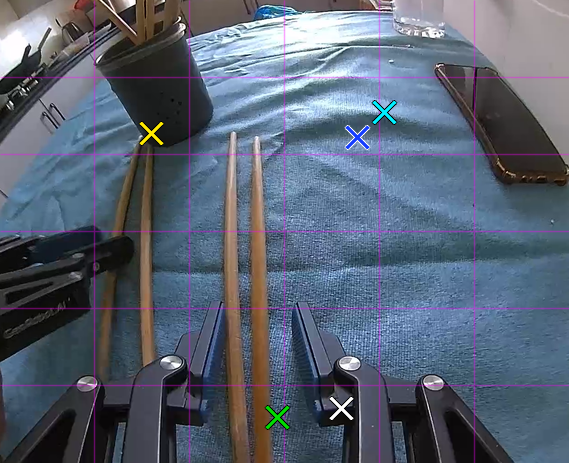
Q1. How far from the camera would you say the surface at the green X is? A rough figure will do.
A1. 104 mm.

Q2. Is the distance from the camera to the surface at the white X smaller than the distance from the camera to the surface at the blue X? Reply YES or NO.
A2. YES.

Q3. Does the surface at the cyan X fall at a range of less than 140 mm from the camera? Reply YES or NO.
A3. NO.

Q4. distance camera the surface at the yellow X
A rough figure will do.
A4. 223 mm.

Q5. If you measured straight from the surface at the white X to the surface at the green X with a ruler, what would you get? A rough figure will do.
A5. 56 mm.

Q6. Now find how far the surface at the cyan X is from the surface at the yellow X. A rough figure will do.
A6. 200 mm.

